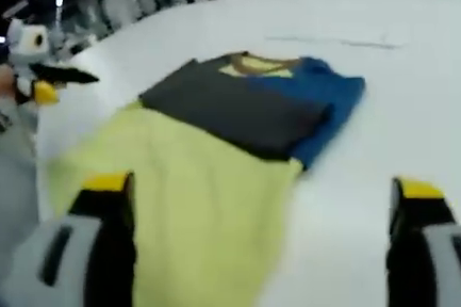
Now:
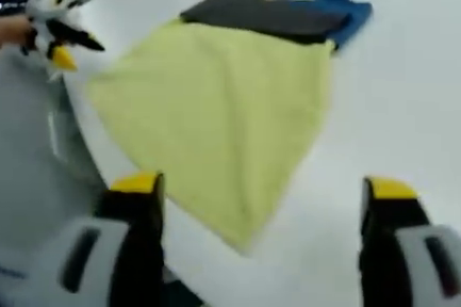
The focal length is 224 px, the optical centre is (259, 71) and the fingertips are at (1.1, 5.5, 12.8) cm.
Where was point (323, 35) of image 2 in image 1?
[289, 148]
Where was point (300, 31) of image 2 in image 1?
[260, 140]
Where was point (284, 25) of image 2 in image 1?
[243, 127]
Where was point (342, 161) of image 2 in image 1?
out of view
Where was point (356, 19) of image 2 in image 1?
[339, 110]
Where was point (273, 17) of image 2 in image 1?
[232, 112]
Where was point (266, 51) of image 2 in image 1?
[219, 167]
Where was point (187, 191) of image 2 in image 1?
out of view
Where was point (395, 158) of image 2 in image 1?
out of view
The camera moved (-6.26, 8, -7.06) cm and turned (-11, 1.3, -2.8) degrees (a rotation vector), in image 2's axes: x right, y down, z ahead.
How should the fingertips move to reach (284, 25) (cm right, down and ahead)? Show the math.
Same point in image 1: (243, 127)
Lens distortion: small
Corrected for the turn = (243, 127) rotated by (11, -1.3, 2.8) degrees = (237, 82)
Disparity in y = 82 - 25 = 57 px
Pixels from centre = 82 - 71 = 11 px
Depth = (focal length * move down - pixels from centre * move ahead) / disparity = (224 * 8 - 11 * (-7.06)) / 57 = (1792 - (-77.66)) / 57 = 1869.66 / 57 = 32.8 cm
Right of the camera: about 3.8 cm
Down from the camera: about -7.0 cm
From the fingertips = (right, down, depth) - fingertips = (3.8, -7.0, 32.8) - (1.1, 5.5, 12.8) = (2.7, -12.5, 20.0) cm
Is that point where the fingertips would close? no
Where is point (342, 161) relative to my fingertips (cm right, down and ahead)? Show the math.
Same point in image 1: out of view, so can't triangulate
Estimated depth: about 15.7 cm
Right of the camera: about 6.5 cm
Down from the camera: about 7.0 cm
From the fingertips = (right, down, depth) - fingertips = (6.5, 7.0, 15.7) - (1.1, 5.5, 12.8) = (5.4, 1.5, 2.9) cm
Is that point where the fingertips would close? no
